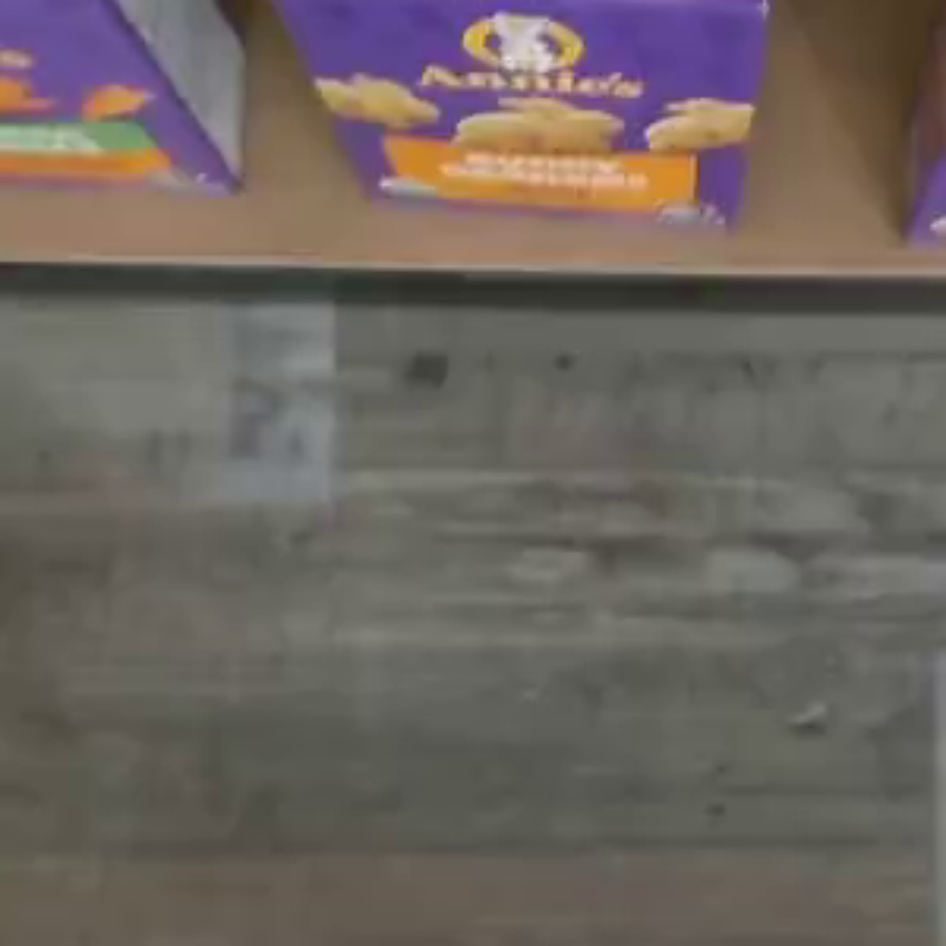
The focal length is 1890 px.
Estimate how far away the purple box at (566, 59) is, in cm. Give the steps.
Actual size ≈ 13.6 cm
Opposite edges: (307, 59), (764, 59)
Size in the image = 764 - 307 = 457 px
Depth = focal length * actual size / size in the image = 1890 * 13.6 / 457 = 56.2 cm
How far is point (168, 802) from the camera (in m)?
0.764
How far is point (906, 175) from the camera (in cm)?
71.1
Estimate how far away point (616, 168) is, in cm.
65.0
